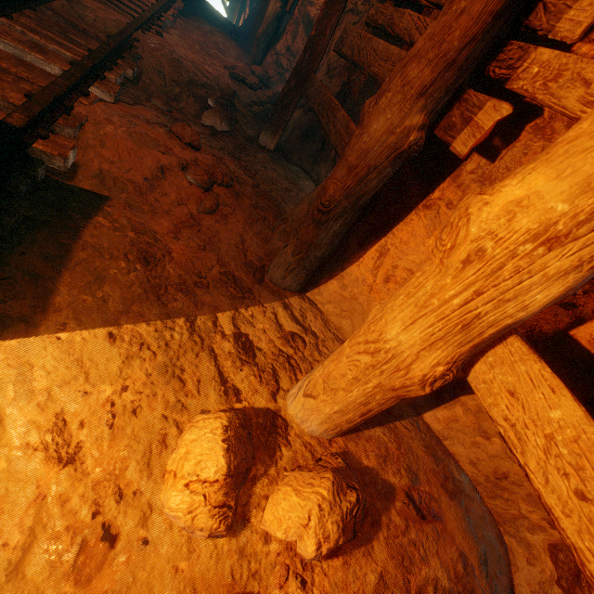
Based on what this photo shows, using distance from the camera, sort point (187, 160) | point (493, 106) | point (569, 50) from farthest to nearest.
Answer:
point (187, 160)
point (569, 50)
point (493, 106)

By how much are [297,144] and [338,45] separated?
1.31 meters

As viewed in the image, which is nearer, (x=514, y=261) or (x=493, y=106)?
(x=514, y=261)

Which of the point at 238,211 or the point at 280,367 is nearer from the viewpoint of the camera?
the point at 280,367

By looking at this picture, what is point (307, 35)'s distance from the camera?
5.62 metres

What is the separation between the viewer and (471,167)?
1.79 metres

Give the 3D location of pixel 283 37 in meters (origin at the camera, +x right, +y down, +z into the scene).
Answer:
(-0.27, -5.22, 5.98)

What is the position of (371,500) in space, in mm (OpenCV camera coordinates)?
(349, 951, 1387)

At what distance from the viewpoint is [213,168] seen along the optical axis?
276 centimetres

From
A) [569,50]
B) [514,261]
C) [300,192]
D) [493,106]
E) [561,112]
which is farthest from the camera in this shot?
[300,192]

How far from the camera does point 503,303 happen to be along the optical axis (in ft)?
2.97

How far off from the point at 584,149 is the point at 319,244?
1.42 m

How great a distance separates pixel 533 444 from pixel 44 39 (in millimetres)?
4174

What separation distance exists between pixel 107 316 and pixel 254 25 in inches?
380

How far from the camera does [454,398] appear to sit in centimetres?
174

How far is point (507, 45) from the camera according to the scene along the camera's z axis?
1350 mm

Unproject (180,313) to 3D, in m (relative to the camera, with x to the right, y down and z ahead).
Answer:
(-0.64, 0.09, 1.64)

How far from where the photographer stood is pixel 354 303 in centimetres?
222

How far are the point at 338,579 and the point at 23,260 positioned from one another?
5.99ft

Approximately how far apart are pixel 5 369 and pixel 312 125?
164 inches

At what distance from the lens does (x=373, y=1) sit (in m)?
3.48

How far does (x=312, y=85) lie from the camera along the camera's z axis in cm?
336

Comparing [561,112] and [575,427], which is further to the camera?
[561,112]
